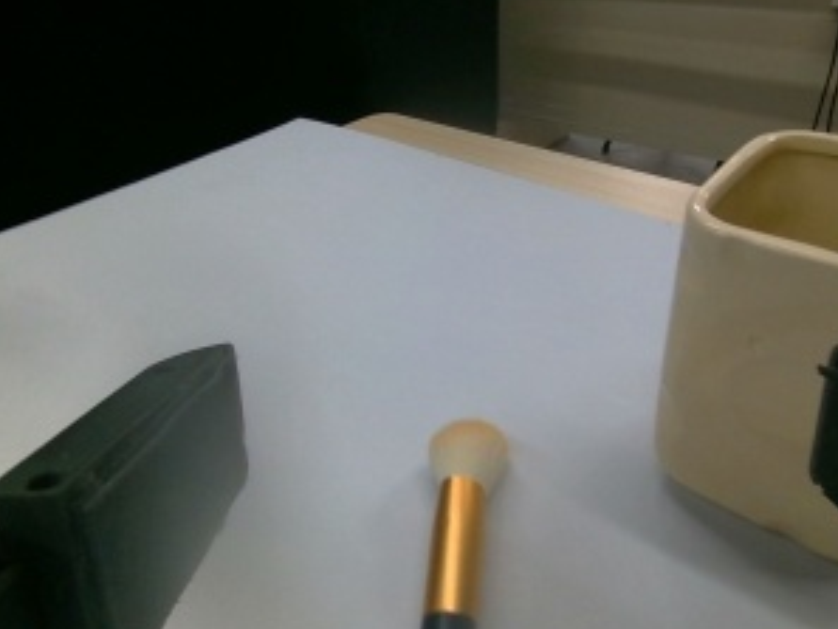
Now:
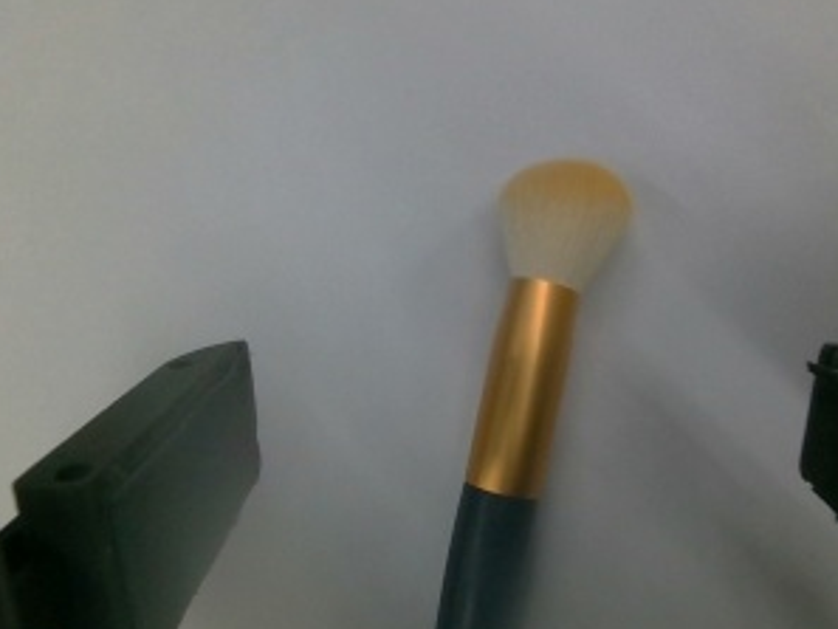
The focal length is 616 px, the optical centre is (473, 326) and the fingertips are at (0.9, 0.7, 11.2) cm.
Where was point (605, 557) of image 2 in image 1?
out of view
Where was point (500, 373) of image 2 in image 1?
[441, 531]
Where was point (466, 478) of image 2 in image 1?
[424, 612]
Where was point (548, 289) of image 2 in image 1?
[464, 481]
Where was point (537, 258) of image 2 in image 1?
[453, 463]
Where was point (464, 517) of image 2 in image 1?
out of view
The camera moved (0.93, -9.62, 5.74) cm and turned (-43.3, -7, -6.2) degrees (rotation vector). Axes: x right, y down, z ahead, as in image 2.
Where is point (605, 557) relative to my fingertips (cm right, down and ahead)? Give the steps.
In image 1: out of view, so can't triangulate
Depth by eye ~ 13.8 cm
Right of the camera = (x - centre x) * depth / focal length = (605 - 473) * 13.8 / 616 = 3.0 cm
Down from the camera = (y - centre y) * depth / focal length = (557 - 326) * 13.8 / 616 = 5.2 cm
From the fingertips = (right, down, depth) - fingertips = (3.0, 5.2, 13.8) - (0.9, 0.7, 11.2) = (2.1, 4.5, 2.6) cm
Would the fingertips close on that exact spot? no
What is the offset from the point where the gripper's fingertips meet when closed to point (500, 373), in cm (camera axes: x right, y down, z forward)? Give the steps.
In image 1: (441, 531)
Lens distortion: small
Corrected for the turn = (441, 531) rotated by (43.3, 7, 6.2) degrees = (525, 40)
Parallax in y = 40 - 373 = -333 px
Pixels from centre = 40 - 326 = -286 px
Depth = (focal length * move down - pixels from centre * move ahead) / parallax = (616 * (-9.62) - (-286) * 5.74) / (-333) = (-5925.92 - (-1641.64)) / (-333) = -4284.28 / (-333) = 12.9 cm
Right of the camera = (x - centre x) * depth / focal length = (500 - 473) * 12.9 / 616 = 0.6 cm
Down from the camera = (y - centre y) * depth / focal length = (373 - 326) * 12.9 / 616 = 1.0 cm
From the fingertips = (right, down, depth) - fingertips = (0.6, 1.0, 12.9) - (0.9, 0.7, 11.2) = (-0.3, 0.3, 1.7) cm
Would the fingertips close on that exact spot? maybe
